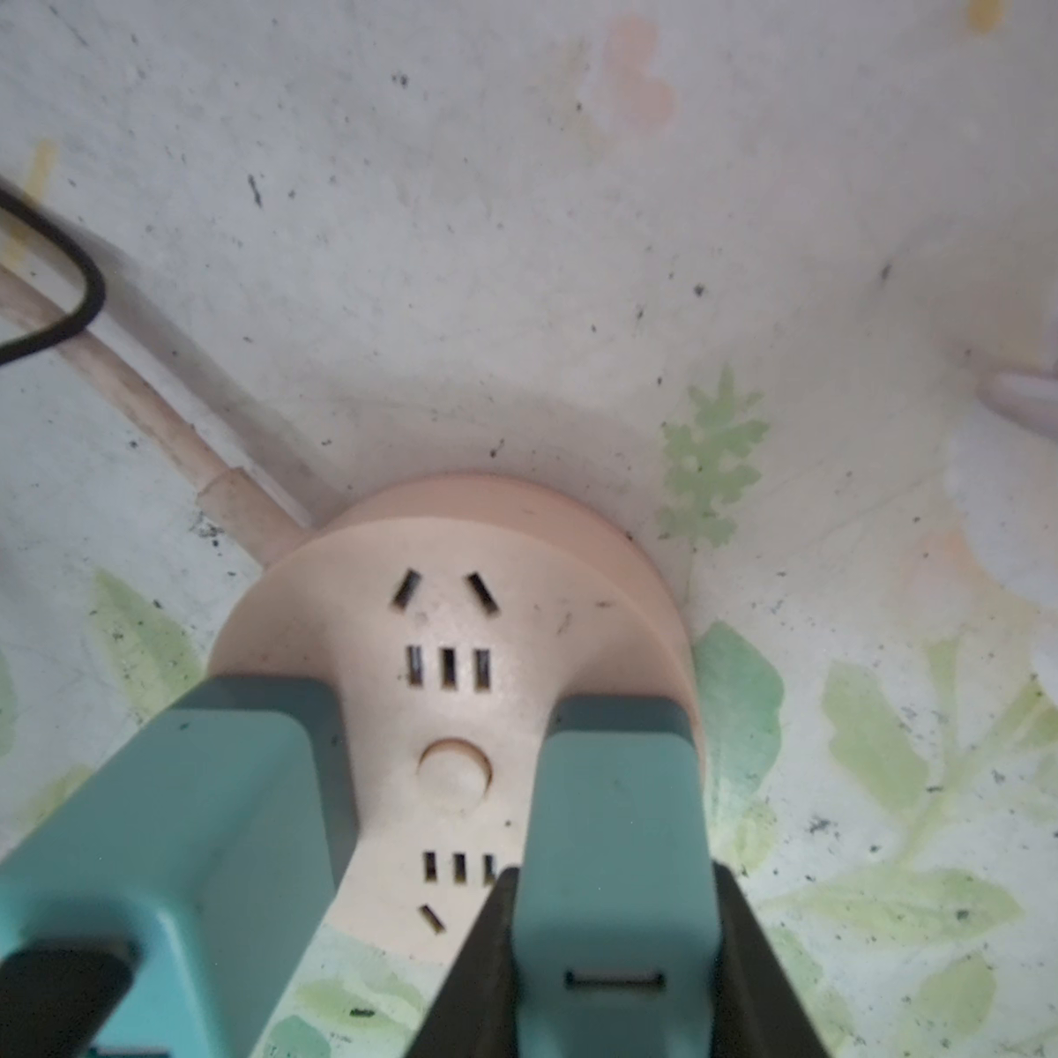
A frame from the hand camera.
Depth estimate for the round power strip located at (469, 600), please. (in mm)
Estimated at 104 mm.
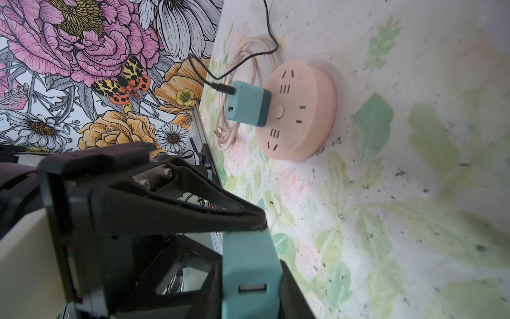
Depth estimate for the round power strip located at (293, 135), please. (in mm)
Estimated at 182 mm.
